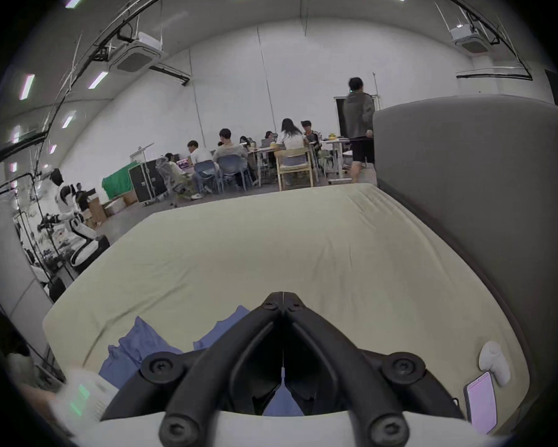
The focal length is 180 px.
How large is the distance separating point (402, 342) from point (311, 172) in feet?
8.80

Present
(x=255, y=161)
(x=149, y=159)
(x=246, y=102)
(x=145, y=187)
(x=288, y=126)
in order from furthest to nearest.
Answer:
(x=149, y=159)
(x=246, y=102)
(x=145, y=187)
(x=255, y=161)
(x=288, y=126)

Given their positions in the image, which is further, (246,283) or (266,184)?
(266,184)

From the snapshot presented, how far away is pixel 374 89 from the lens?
4.25 meters

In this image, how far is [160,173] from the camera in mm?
3179

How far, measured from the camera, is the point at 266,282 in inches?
19.18

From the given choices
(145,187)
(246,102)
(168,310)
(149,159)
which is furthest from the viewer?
(149,159)

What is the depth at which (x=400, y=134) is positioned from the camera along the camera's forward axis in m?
0.66

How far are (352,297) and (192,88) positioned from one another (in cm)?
733.1

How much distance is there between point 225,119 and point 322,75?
11.702 ft

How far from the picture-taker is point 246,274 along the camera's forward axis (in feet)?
1.74

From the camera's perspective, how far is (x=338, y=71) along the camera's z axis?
411.8 cm

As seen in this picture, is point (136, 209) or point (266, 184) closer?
point (266, 184)

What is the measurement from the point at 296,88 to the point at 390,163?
5.45 meters

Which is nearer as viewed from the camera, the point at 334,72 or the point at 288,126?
the point at 288,126

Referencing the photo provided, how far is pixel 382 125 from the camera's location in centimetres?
81.8

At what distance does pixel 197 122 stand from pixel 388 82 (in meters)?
6.94

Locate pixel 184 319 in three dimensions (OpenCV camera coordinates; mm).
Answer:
(-258, 259, 391)

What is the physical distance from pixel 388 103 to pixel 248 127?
498.8cm

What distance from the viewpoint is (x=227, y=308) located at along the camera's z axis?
1.375 feet

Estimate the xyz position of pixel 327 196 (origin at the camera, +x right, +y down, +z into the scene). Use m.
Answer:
(0.293, -0.166, 1.042)

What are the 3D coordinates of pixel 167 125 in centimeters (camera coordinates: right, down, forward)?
(-431.1, -375.8, 524.3)

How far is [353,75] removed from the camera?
4121mm
